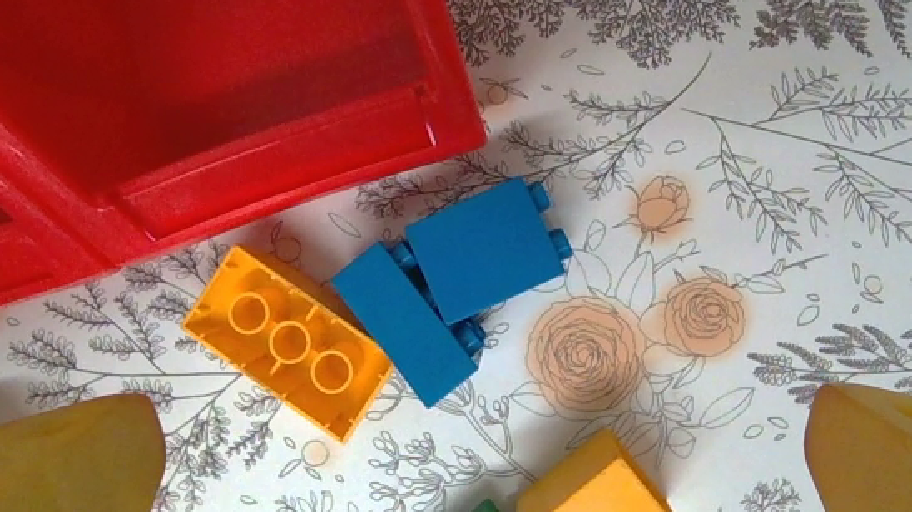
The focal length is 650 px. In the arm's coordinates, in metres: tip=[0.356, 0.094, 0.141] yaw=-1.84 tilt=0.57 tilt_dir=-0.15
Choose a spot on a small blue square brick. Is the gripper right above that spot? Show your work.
Small blue square brick: pixel (433, 354)
Going straight down, the gripper lands at: (511, 329)
Gap right in the picture ≈ -0.022 m
Gap up in the picture ≈ -0.004 m
Picture right, in the arm's axes = (cos(yaw), sin(yaw)) = (cos(-1.84), sin(-1.84)) = (-0.266, -0.964)
Picture up, in the arm's axes = (-sin(yaw), cos(yaw)) = (0.964, -0.266)
Move = gap right × picture right + gap up × picture up = -0.022 × (-0.266, -0.964) + (-0.004) × (0.964, -0.266) = (0.002, 0.022) m
Target = tip + move = (0.356, 0.094) + (0.002, 0.022) = (0.358, 0.116) m
Distance to move = √(0.002² + 0.022²) = 0.022 m
Lined up (within 0.02 m)? 0.022 ≥ 0.02, so no
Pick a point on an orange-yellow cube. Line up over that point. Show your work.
Orange-yellow cube: pixel (275, 324)
Going straight down, the gripper lands at: (511, 329)
Gap right in the picture ≈ -0.075 m
Gap up in the picture ≈ 0.003 m
Picture right, in the arm's axes = (cos(yaw), sin(yaw)) = (cos(-1.84), sin(-1.84)) = (-0.266, -0.964)
Picture up, in the arm's axes = (-sin(yaw), cos(yaw)) = (0.964, -0.266)
Move = gap right × picture right + gap up × picture up = -0.075 × (-0.266, -0.964) + 0.003 × (0.964, -0.266) = (0.023, 0.072) m
Target = tip + move = (0.356, 0.094) + (0.023, 0.072) = (0.379, 0.166) m
Distance to move = √(0.023² + 0.072²) = 0.076 m
Lined up to begin with (within 0.02 m)? 0.076 ≥ 0.02, so no
